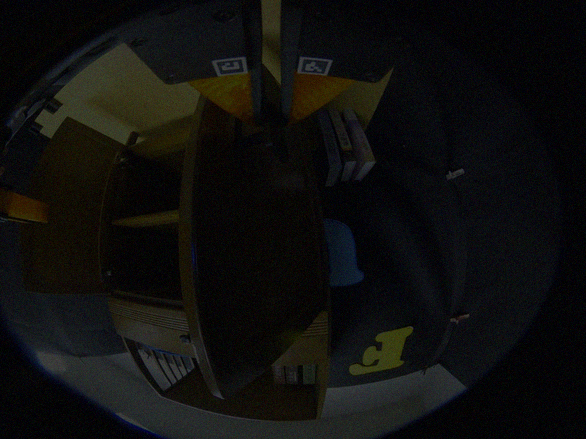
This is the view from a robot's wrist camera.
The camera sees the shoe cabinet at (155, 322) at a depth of 297mm.
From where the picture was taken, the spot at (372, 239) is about 717mm away.
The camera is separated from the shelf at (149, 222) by 407mm.
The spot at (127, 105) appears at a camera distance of 339mm.
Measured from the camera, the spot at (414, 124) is 746mm away.
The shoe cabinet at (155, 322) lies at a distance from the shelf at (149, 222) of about 291mm.
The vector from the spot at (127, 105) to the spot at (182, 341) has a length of 761mm.
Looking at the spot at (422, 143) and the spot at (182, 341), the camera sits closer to the spot at (182, 341).
